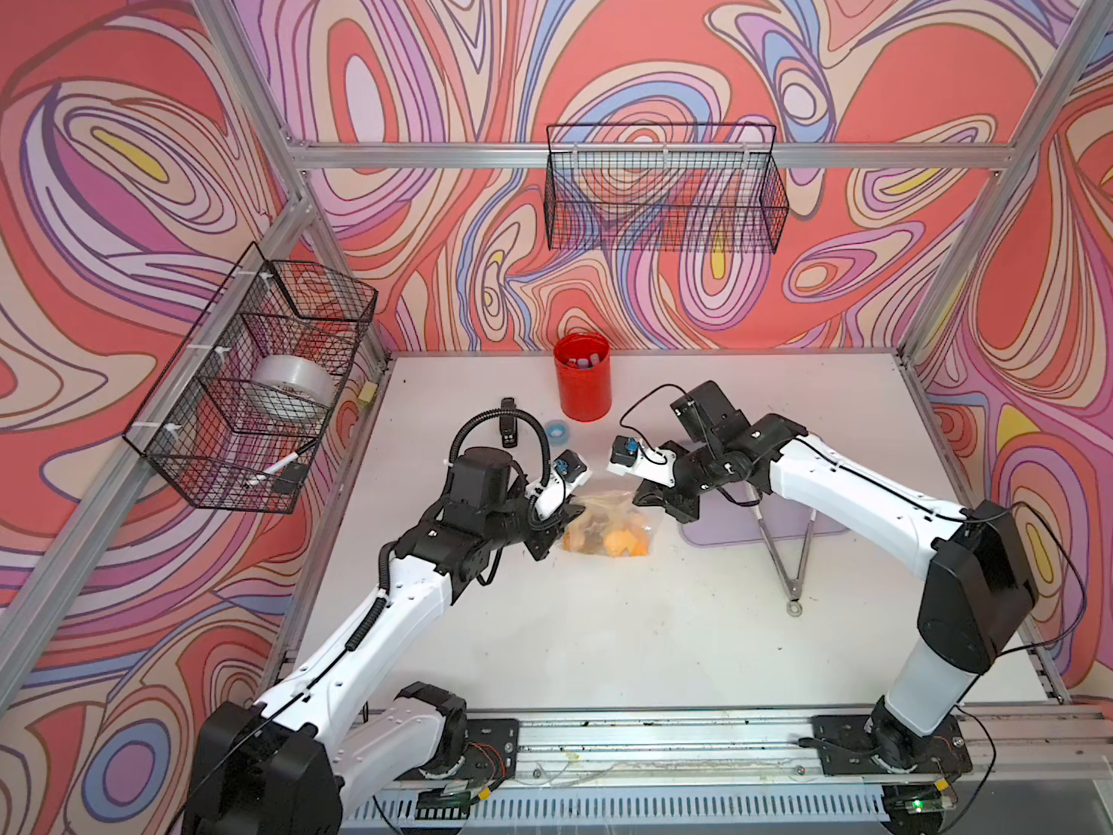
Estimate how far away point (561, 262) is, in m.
1.097
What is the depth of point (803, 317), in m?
1.205
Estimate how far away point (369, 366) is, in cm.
123.3
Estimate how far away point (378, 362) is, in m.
1.238
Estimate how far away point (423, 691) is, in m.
0.672
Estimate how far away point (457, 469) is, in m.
0.616
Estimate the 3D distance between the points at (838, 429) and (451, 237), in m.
0.841
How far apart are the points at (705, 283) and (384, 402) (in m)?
0.709
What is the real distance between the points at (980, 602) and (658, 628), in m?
0.503
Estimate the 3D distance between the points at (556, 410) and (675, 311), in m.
0.336
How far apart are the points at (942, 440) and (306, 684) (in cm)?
116.4
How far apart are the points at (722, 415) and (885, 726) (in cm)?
41.9
